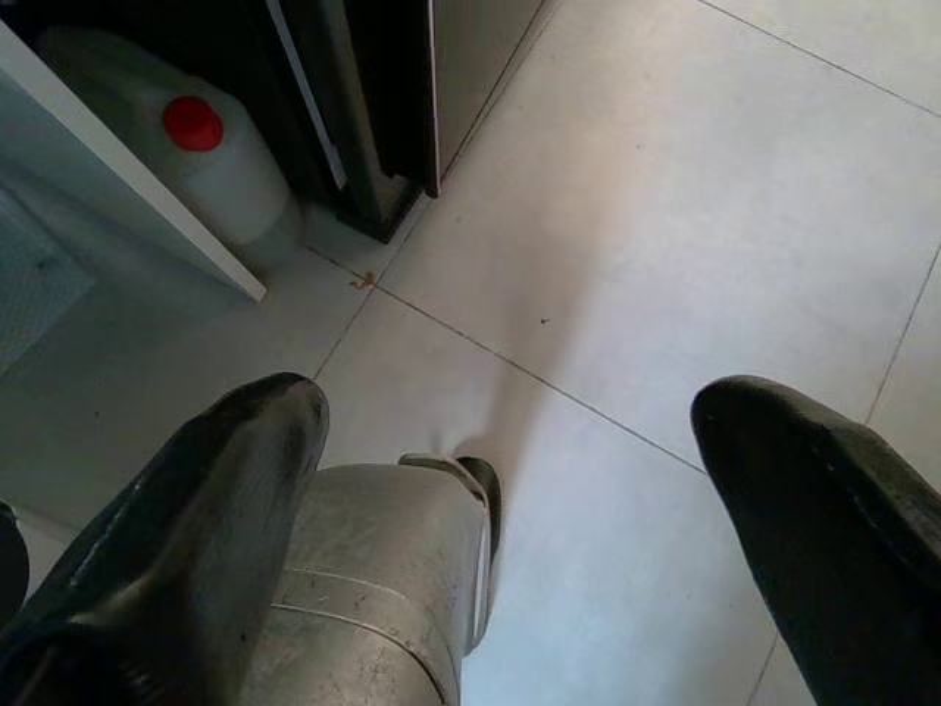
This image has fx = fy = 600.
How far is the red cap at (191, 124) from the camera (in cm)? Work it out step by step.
Real span ≈ 4.4 cm
Edges: (163, 124), (222, 124)
Span in the image = 222 − 163 = 59 px
Distance = focal length × real span ÷ span in the image = 600 × 4.4 ÷ 59 = 44.7 cm
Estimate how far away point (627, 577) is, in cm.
64.3
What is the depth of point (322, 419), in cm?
10.6
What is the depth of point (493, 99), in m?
0.75
